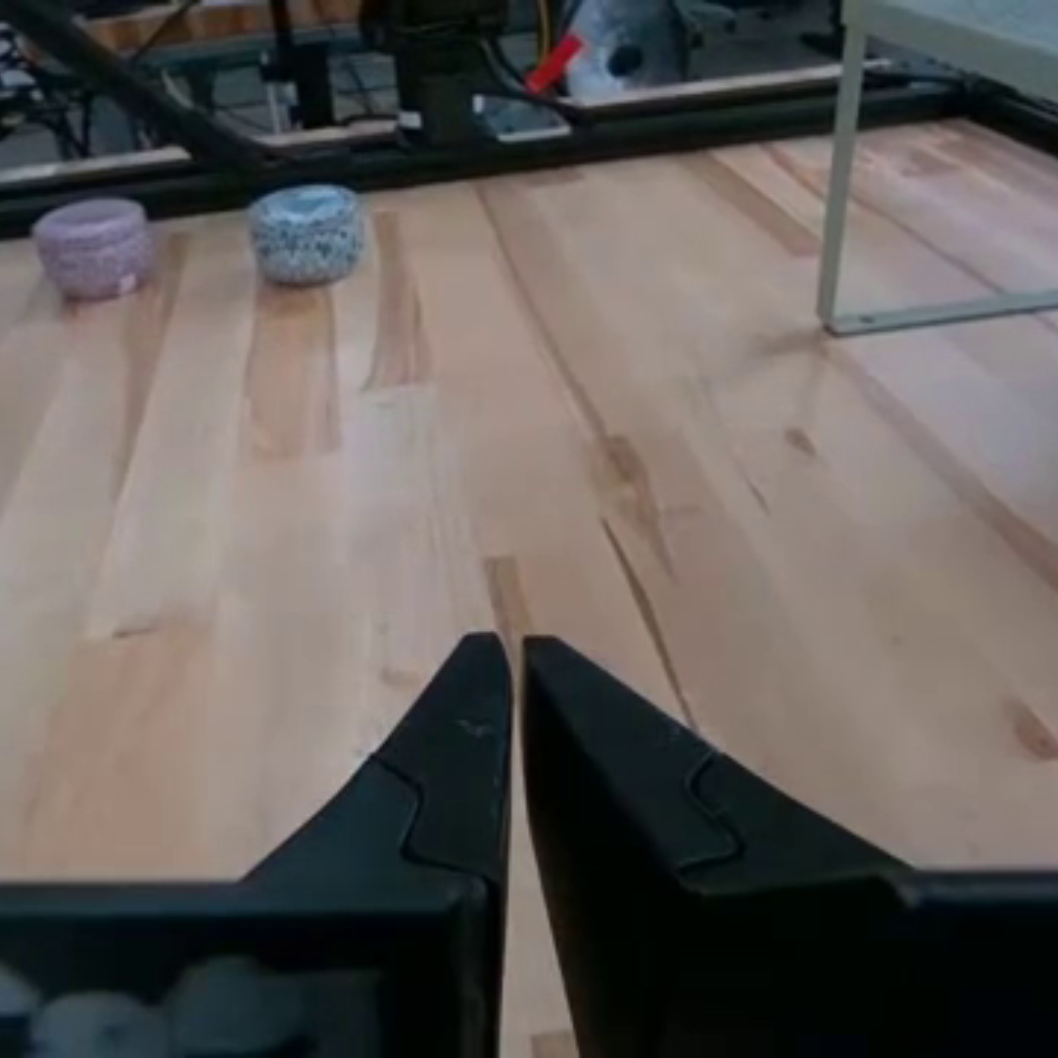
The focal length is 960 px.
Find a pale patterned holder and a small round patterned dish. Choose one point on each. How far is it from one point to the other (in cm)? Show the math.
Pale patterned holder: pixel (95, 245), depth: about 51.7 cm
Small round patterned dish: pixel (304, 221), depth: about 50.1 cm
Offset across the image: about 11.6 cm
Depth offset = 51.7 - 50.1 = 1.6 cm
Straight-line distance = sqrt(offset across the image^2 + depth offset^2) = sqrt(11.6^2 + 1.6^2) = 11.7 cm
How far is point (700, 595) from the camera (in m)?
0.295
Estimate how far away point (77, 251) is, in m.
0.517
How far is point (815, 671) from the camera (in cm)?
26.6
